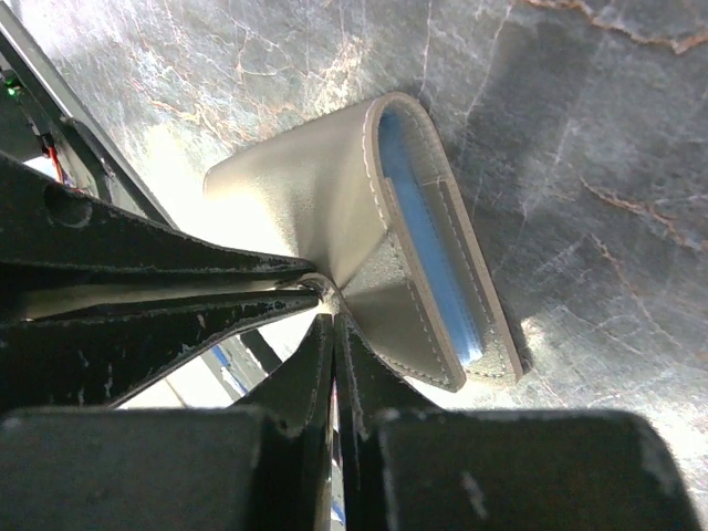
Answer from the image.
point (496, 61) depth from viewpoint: 88 millimetres
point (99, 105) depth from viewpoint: 278 millimetres
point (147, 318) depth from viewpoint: 92 millimetres
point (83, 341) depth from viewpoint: 78 millimetres
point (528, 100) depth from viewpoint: 87 millimetres
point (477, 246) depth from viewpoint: 113 millimetres
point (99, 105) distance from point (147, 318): 240 millimetres
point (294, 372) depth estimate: 95 millimetres
